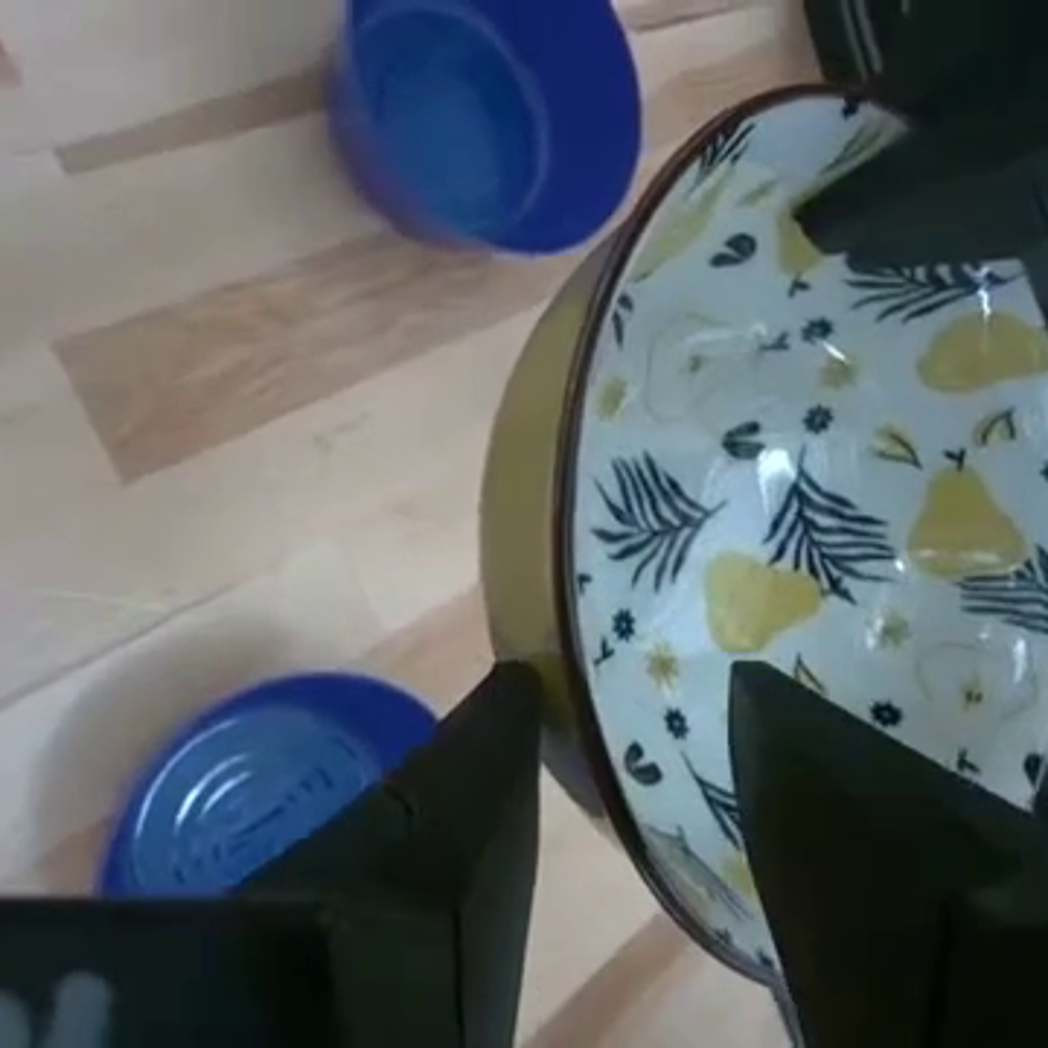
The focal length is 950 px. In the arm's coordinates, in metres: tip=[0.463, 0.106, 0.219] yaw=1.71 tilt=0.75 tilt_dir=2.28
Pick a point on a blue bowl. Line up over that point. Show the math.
Blue bowl: pixel (487, 85)
Spot straight below the gripper: (127, 598)
Offset right in the image ~ 0.124 m
Offset up in the image ~ 0.191 m
Image right, in the arm's axes = (cos(yaw), sin(yaw)) = (cos(1.71), sin(1.71)) = (-0.139, 0.990)
Image up, in the arm's axes = (-sin(yaw), cos(yaw)) = (-0.990, -0.139)
Move = offset right * image right + offset up * image up = 0.124 * (-0.139, 0.990) + 0.191 * (-0.990, -0.139) = (-0.206, 0.096) m
Target = tip + move = (0.463, 0.106) + (-0.206, 0.096) = (0.257, 0.202) m
Distance to move = sqrt((-0.206)**2 + 0.096**2) = 0.227 m
Lined up to begin with (within 0.02 m)? 0.227 >= 0.02, so no
